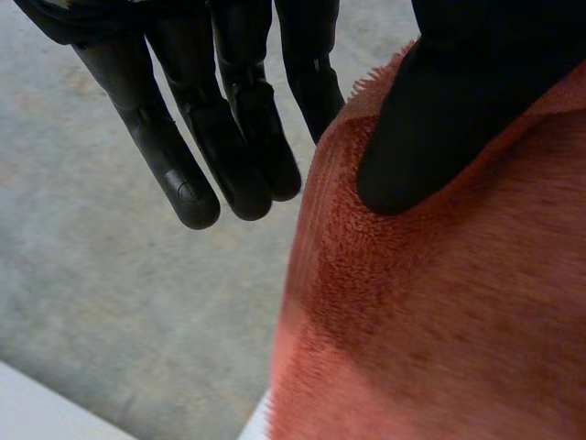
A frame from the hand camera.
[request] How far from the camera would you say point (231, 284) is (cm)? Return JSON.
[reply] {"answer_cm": 45.5}
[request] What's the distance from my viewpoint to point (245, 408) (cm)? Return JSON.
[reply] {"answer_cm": 45.0}
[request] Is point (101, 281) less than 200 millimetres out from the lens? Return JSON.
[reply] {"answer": false}
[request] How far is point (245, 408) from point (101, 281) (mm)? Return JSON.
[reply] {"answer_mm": 238}
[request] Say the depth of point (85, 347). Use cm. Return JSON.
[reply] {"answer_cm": 42.8}
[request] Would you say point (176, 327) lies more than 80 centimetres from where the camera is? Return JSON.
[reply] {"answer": false}
